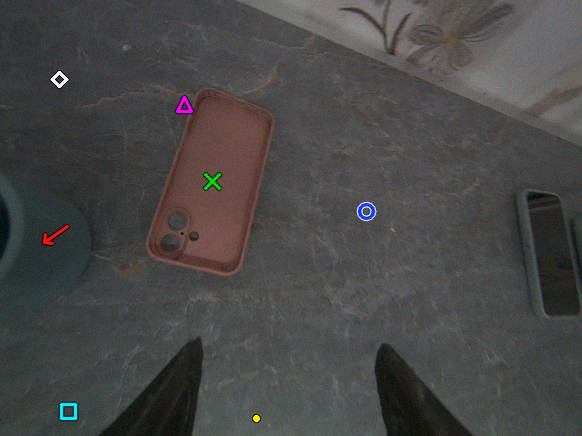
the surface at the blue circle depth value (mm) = 258
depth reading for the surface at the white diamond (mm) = 197
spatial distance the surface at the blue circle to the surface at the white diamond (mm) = 294
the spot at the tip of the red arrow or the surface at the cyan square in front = spot at the tip of the red arrow
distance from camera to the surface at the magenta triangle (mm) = 223
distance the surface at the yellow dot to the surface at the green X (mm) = 185
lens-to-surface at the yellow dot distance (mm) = 195
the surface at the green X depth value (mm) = 214
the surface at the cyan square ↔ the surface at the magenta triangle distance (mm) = 232
